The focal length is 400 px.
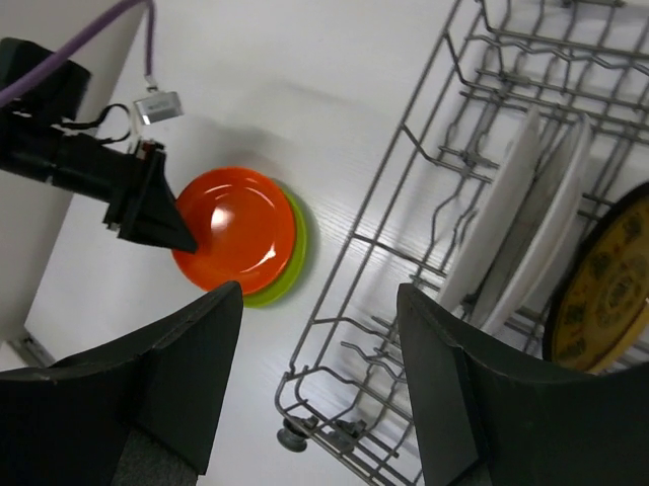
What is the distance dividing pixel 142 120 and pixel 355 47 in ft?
0.819

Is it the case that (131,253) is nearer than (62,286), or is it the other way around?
(131,253)

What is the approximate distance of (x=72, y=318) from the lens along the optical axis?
0.631 m

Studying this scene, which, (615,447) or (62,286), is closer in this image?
(615,447)

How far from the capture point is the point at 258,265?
456mm

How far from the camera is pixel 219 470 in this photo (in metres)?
0.475

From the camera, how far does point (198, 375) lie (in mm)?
103

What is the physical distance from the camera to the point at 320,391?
431mm

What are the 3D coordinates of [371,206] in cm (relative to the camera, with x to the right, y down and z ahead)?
(4.1, -3.7, 43.1)

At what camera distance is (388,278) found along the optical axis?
1.356 ft

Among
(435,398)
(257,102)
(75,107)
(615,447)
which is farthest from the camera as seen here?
(257,102)

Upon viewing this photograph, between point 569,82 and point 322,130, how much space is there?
0.252 metres

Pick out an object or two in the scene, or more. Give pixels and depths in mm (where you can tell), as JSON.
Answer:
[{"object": "golden-brown plate", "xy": [598, 294]}, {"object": "white plate", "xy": [502, 203], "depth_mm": 226}, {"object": "rack", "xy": [406, 203], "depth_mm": 414}]

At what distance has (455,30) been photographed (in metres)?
0.410

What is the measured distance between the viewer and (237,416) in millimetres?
473

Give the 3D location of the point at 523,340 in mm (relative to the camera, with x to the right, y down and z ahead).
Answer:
(168, 89, 350)

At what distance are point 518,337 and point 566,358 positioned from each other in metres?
0.067

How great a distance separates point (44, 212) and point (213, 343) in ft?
2.318
